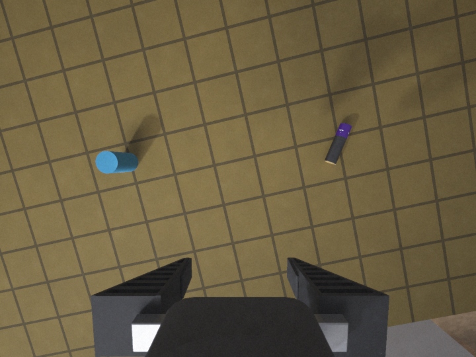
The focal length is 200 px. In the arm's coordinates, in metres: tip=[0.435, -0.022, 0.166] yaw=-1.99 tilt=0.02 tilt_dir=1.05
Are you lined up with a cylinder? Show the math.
Cylinder: at (116, 162)
Where the gripper would land: (241, 217)
Offset right in the image ≈ -0.140 m
Offset up in the image ≈ 0.077 m
Image right, in the arm's axes = (cos(yaw), sin(yaw)) = (cos(-1.99), sin(-1.99)) = (-0.407, -0.913)
Image up, in the arm's axes = (-sin(yaw), cos(yaw)) = (0.913, -0.407)
Move = offset right · image right + offset up · image up = -0.140 · (-0.407, -0.913) + 0.077 · (0.913, -0.407) = (0.127, 0.096) m
Goal = tip + move = (0.435, -0.022) + (0.127, 0.096) = (0.562, 0.074) m
Length of the move = √(0.127² + 0.096²) = 0.159 m
Lined up (within 0.02 m)? 0.159 ≥ 0.02, so no
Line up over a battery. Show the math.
Battery: at (338, 143)
Where the gripper would land: (241, 217)
Offset right in the image ≈ 0.119 m
Offset up in the image ≈ 0.097 m
Image right, in the arm's axes = (cos(yaw), sin(yaw)) = (cos(-1.99), sin(-1.99)) = (-0.407, -0.913)
Image up, in the arm's axes = (-sin(yaw), cos(yaw)) = (0.913, -0.407)
Move = offset right · image right + offset up · image up = 0.119 · (-0.407, -0.913) + 0.097 · (0.913, -0.407) = (0.040, -0.148) m
Goal = tip + move = (0.435, -0.022) + (0.040, -0.148) = (0.475, -0.170) m
Length of the move = √(0.040² + (-0.148)²) = 0.153 m
Lined up to begin with (within 0.02 m)? 0.153 ≥ 0.02, so no
